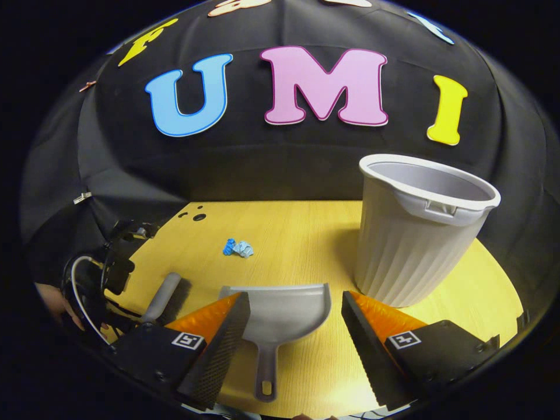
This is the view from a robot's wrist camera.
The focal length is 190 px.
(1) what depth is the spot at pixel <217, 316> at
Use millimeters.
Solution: Depth: 99mm.
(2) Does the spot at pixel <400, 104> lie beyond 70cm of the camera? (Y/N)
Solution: N
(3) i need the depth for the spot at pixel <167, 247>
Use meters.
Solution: 0.465m or so.
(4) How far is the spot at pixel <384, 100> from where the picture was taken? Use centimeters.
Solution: The depth is 37.0cm.
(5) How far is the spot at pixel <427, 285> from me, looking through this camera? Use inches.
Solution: 7.2in.
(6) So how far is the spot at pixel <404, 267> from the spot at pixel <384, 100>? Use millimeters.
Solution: I get 484mm.
